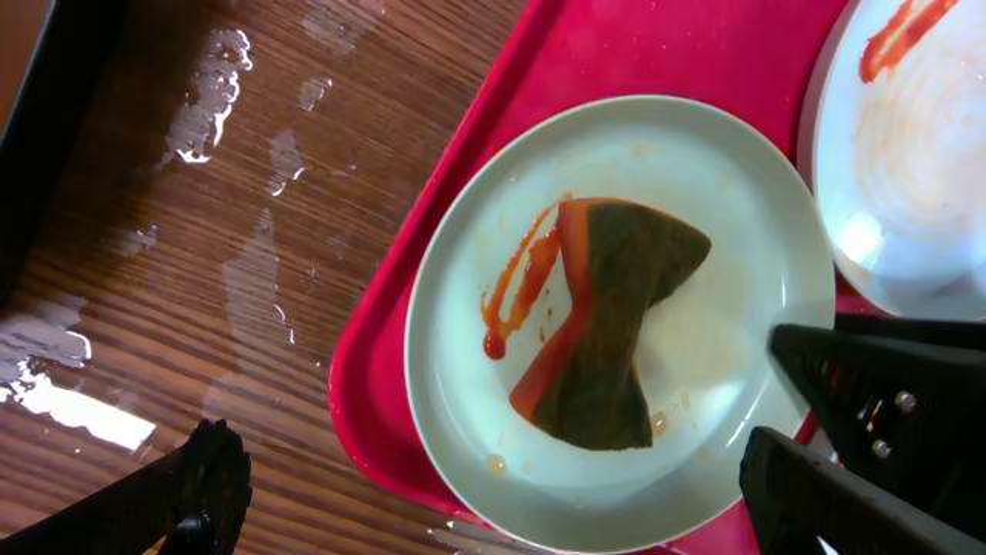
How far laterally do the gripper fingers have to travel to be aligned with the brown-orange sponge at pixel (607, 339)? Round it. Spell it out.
Four centimetres to the right
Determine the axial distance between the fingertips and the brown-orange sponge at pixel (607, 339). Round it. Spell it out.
Eight centimetres
